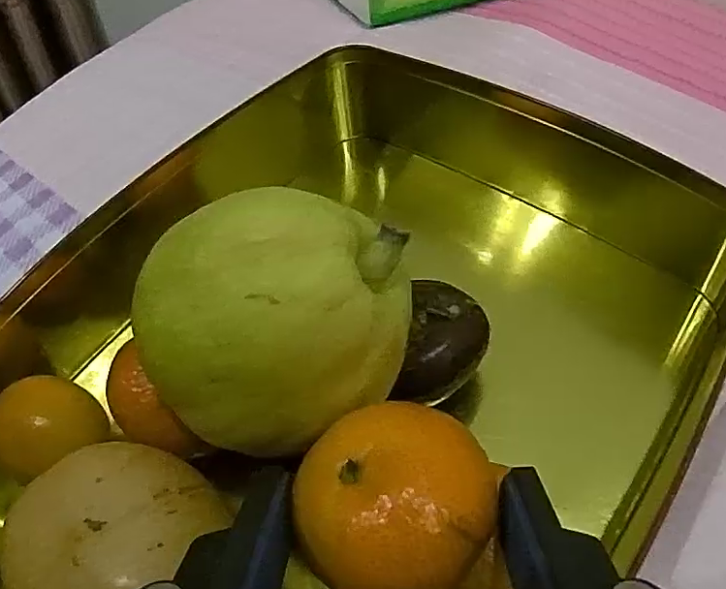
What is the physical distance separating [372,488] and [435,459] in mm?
13

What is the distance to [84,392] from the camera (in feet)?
0.528

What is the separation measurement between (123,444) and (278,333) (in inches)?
2.24

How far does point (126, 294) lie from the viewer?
7.70 inches

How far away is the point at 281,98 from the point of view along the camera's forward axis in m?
0.211

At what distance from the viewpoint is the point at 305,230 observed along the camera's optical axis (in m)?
0.117

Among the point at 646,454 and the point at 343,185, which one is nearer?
the point at 646,454

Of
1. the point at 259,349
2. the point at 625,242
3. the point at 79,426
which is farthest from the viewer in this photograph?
the point at 625,242

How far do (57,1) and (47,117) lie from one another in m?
0.756

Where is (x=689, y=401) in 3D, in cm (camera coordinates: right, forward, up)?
(9.3, 15.0, -3.0)

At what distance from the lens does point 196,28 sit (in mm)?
353

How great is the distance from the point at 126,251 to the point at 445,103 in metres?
0.125

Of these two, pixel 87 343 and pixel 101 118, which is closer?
pixel 87 343

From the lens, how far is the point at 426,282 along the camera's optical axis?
0.174m

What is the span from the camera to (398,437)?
10.7 cm

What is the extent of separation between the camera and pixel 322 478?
4.12 inches

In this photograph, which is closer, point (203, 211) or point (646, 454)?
point (203, 211)

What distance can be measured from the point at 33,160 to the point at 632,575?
32.2cm

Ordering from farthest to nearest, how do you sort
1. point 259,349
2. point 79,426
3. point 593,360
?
1. point 593,360
2. point 79,426
3. point 259,349

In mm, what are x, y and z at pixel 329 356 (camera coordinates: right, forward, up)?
(-7, 115, -12)

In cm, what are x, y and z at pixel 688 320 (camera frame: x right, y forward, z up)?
(11.1, 18.2, -0.8)

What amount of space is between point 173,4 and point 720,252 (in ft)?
2.706

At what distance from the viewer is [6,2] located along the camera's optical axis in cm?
77.5
